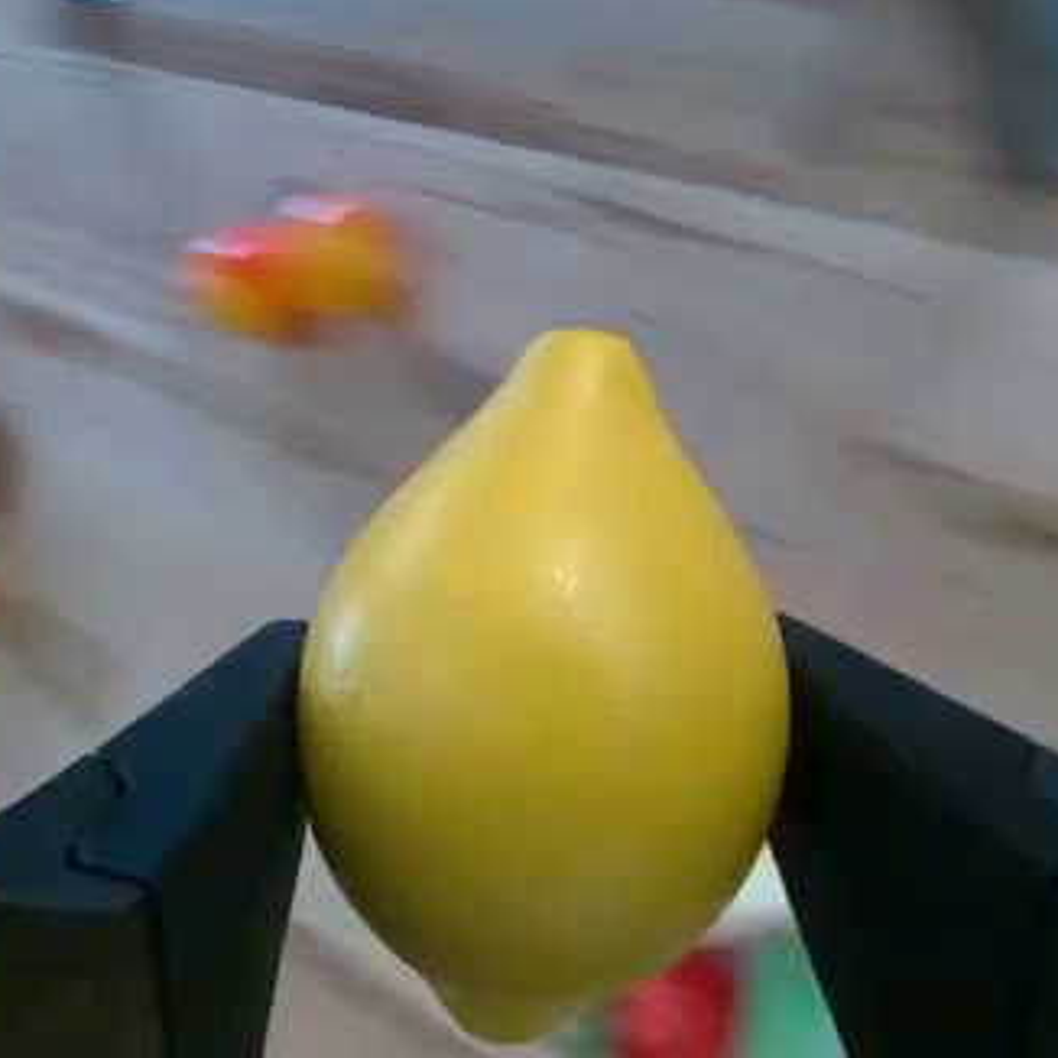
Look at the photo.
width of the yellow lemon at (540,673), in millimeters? roughly 43 mm
